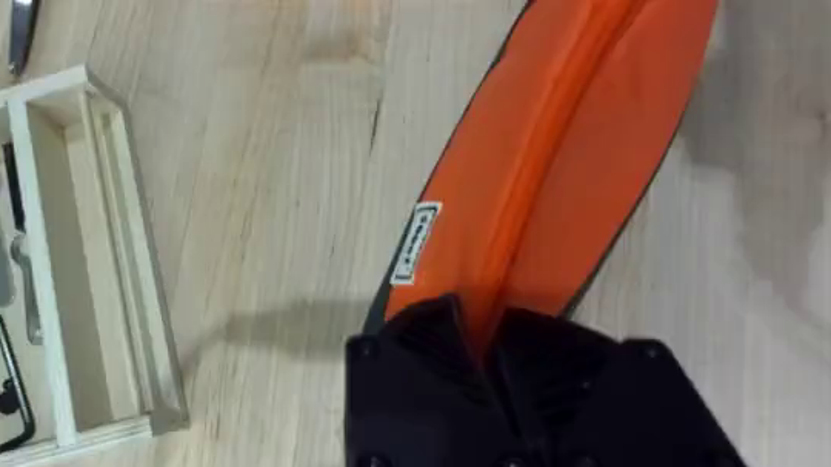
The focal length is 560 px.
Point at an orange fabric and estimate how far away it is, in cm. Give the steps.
Location: (577, 176)
Edges: (468, 113), (633, 203)
Size in pixels = sqrt((633 - 468)^2 + (203 - 113)^2) = 188 px
Real size ≈ 7.9 cm
Distance = focal length * real size / size in pixels = 560 * 7.9 / 188 = 23.5 cm
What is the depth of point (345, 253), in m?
0.286
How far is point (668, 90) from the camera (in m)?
0.231
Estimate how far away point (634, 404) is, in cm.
12.5
